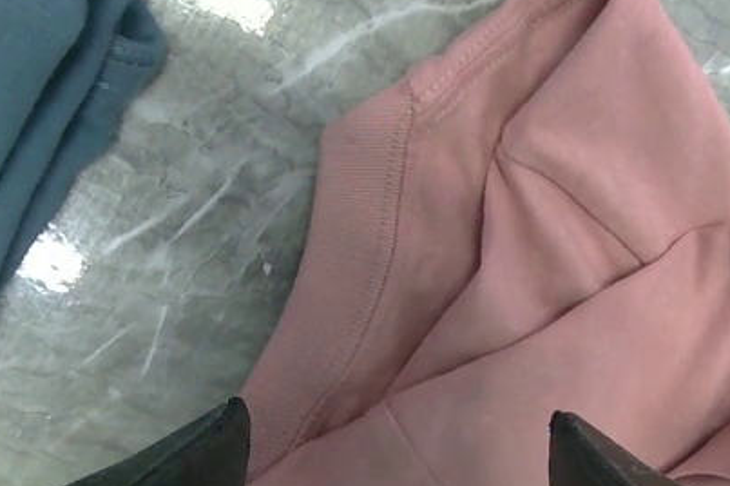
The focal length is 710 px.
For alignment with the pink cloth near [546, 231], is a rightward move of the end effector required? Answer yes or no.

yes

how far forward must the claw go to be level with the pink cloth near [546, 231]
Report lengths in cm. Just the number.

7.0

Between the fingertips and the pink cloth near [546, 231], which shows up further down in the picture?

the fingertips

